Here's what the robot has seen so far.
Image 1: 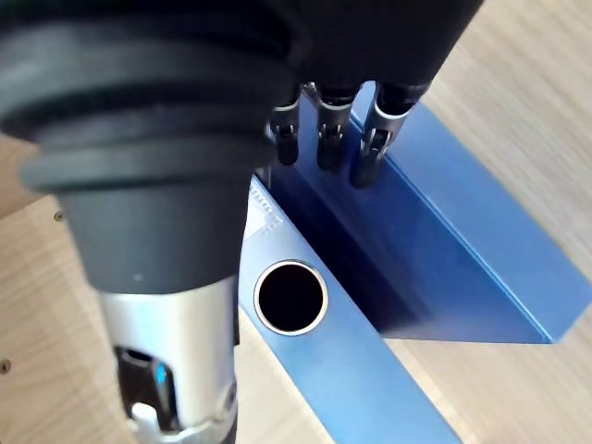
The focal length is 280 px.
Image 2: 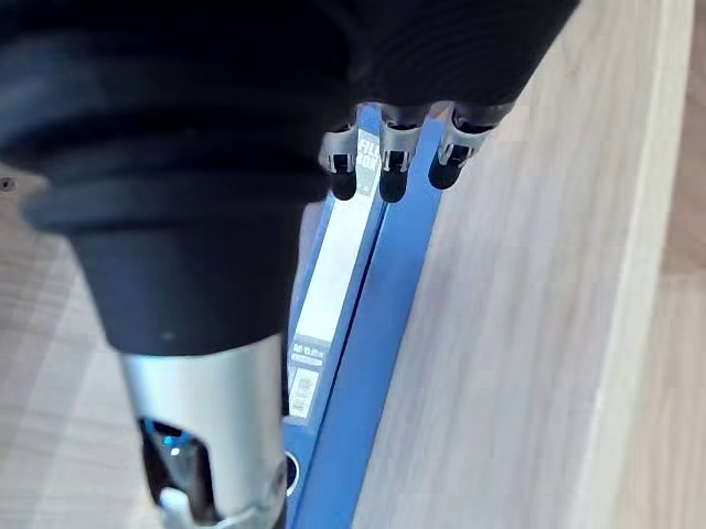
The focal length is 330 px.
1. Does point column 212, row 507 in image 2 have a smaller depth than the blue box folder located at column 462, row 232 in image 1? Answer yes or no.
Yes.
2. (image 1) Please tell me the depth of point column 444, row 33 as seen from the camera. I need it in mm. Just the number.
72
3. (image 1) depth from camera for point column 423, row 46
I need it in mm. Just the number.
72
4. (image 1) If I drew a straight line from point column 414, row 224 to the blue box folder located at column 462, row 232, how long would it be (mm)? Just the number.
21
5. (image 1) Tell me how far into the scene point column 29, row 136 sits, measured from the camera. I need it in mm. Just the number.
48
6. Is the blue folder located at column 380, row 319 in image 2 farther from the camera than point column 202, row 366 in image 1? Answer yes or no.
Yes.
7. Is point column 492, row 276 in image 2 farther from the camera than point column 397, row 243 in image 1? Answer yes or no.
Yes.
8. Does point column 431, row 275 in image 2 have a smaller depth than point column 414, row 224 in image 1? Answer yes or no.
No.
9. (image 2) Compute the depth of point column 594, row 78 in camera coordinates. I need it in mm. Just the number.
161
